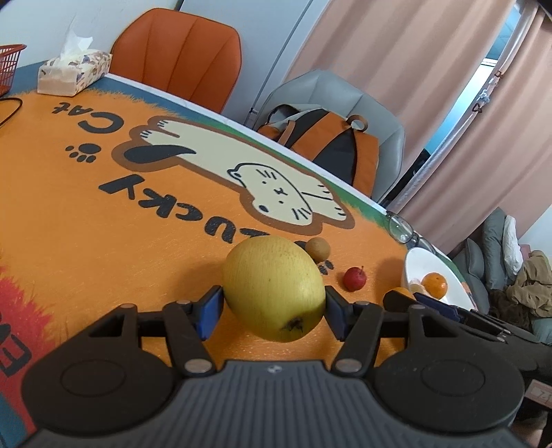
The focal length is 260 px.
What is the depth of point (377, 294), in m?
0.290
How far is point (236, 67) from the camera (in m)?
0.758
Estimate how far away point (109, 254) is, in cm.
16.9
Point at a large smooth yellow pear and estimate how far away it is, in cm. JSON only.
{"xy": [273, 288], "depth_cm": 12.2}
